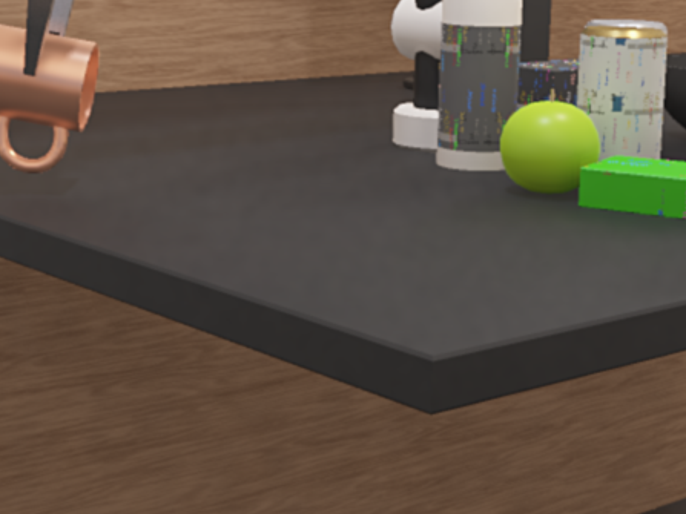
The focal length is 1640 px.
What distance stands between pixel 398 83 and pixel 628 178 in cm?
80.9

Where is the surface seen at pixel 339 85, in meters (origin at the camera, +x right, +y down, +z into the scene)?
(-0.004, -0.202, 1.921)

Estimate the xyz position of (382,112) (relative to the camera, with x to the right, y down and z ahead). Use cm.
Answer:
(4.1, -14.9, 168.3)

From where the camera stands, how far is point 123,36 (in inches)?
71.08

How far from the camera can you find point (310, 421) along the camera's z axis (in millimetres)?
2095

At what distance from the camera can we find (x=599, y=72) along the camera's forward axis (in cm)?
125.3

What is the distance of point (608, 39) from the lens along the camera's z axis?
124.4 cm

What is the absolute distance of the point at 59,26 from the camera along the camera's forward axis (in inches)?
48.14

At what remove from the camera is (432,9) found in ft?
4.634

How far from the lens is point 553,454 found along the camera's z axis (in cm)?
242.4

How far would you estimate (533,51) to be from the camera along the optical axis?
1863 mm
